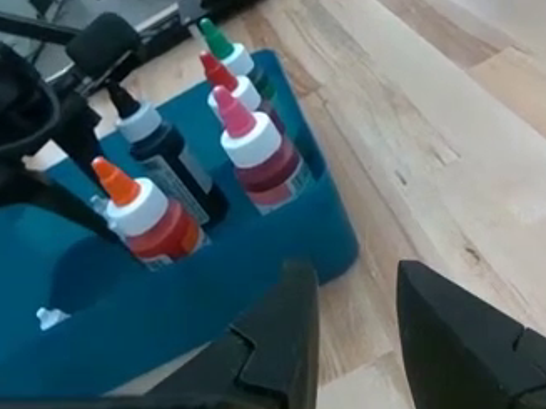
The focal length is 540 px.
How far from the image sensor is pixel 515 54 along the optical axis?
0.365 m

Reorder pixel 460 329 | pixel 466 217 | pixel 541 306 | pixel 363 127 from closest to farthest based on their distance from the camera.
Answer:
pixel 460 329 → pixel 541 306 → pixel 466 217 → pixel 363 127

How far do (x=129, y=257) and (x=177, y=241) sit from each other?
0.153m

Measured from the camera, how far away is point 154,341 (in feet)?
0.993

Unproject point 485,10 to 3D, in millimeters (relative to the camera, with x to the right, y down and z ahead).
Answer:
(171, -156, 421)

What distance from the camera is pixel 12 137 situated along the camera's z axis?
300 mm

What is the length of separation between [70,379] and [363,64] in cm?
32.0

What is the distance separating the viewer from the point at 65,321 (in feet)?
0.920

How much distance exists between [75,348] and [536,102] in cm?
30.1

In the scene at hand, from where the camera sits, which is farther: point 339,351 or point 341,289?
point 341,289

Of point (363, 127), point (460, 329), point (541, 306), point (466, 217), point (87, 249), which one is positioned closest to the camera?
point (460, 329)

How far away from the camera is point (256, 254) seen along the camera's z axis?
0.269 m

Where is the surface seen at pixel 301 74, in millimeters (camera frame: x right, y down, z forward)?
(26, -118, 490)

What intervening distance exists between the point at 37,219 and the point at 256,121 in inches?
9.98

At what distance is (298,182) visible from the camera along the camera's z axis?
0.885 feet

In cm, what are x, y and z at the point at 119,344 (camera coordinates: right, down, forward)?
(-8.2, 7.5, 29.9)

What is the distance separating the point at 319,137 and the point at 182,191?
11.1 cm

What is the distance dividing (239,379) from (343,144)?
0.335m

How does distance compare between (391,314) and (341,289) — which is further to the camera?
(341,289)

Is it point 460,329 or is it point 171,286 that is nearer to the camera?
point 460,329

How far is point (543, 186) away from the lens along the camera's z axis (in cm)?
27.9

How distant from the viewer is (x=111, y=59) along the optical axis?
335 mm

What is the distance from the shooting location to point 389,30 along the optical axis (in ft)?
1.543
